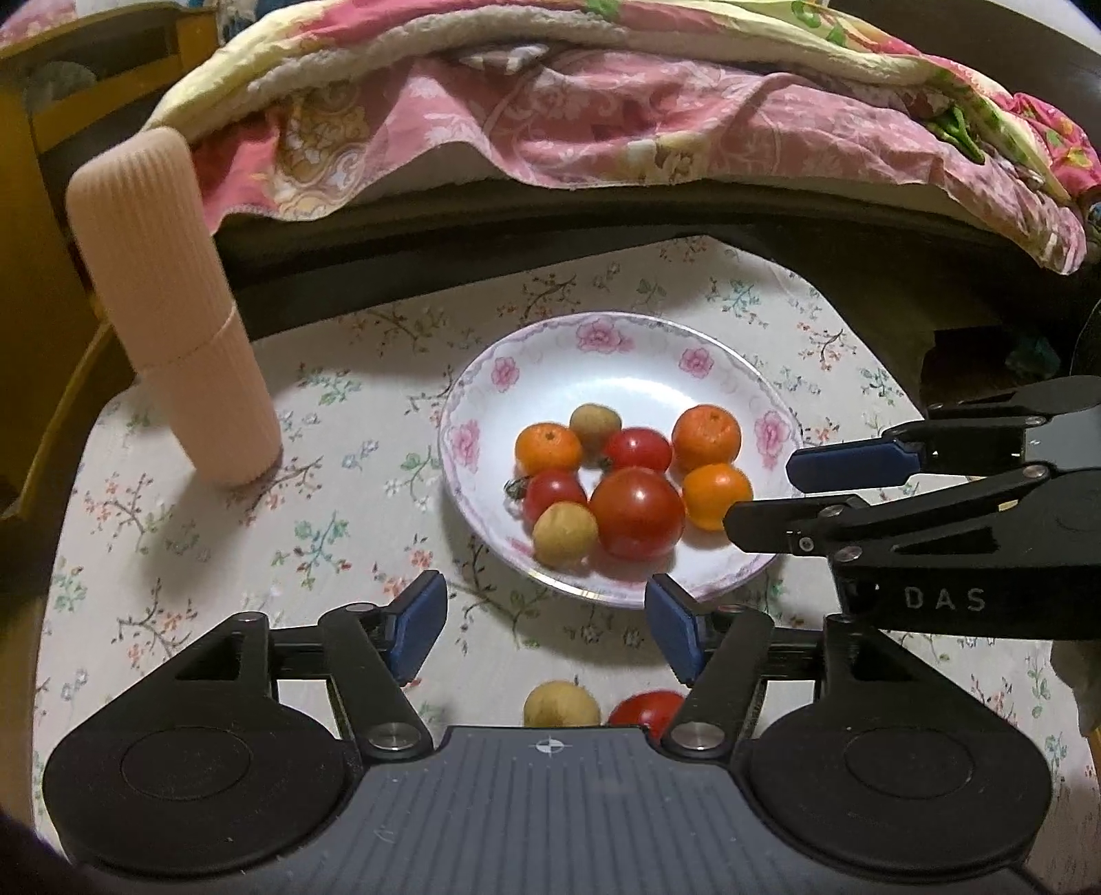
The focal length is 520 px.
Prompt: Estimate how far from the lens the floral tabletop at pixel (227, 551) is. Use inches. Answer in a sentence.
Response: In camera coordinates, the floral tabletop at pixel (227, 551) has a depth of 8.8 in.

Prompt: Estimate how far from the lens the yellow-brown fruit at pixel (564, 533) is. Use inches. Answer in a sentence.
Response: In camera coordinates, the yellow-brown fruit at pixel (564, 533) has a depth of 7.7 in.

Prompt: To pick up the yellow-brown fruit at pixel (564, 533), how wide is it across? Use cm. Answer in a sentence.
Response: Side to side, the width of the yellow-brown fruit at pixel (564, 533) is about 2.6 cm.

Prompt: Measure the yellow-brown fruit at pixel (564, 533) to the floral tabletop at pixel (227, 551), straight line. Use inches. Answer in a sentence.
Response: distance from the yellow-brown fruit at pixel (564, 533) to the floral tabletop at pixel (227, 551) is roughly 6.8 in

